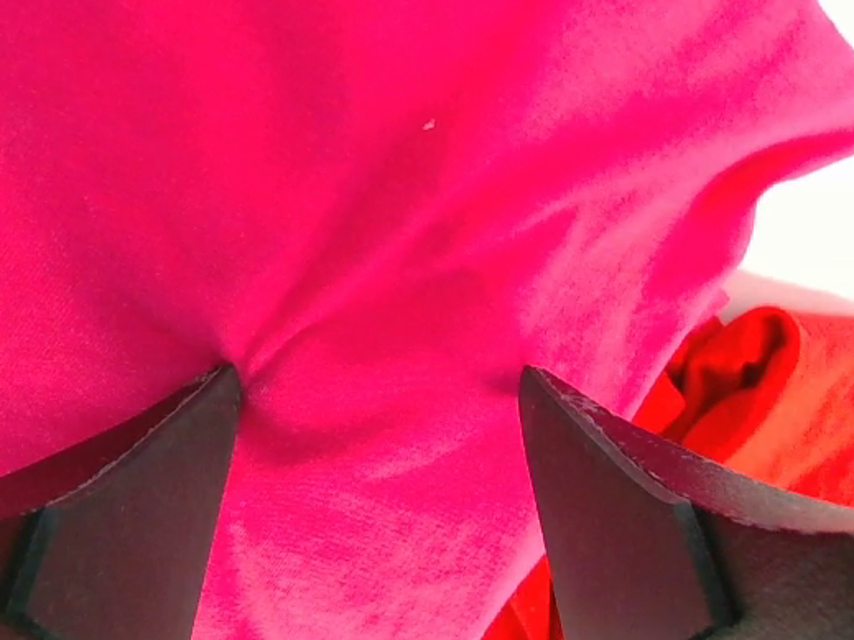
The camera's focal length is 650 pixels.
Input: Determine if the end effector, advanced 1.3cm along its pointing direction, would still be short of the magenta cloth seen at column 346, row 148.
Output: yes
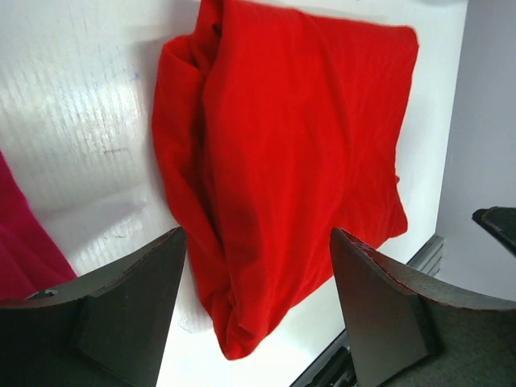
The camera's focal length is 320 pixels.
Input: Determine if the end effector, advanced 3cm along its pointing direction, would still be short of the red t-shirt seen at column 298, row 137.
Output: yes
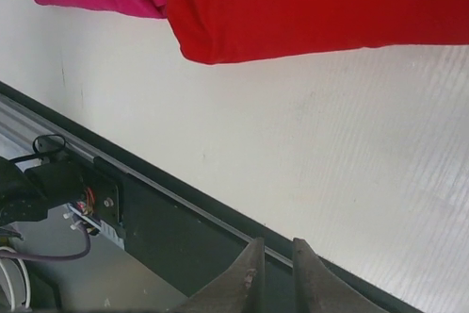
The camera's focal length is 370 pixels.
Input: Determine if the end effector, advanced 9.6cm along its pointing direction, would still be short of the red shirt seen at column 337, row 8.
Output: yes
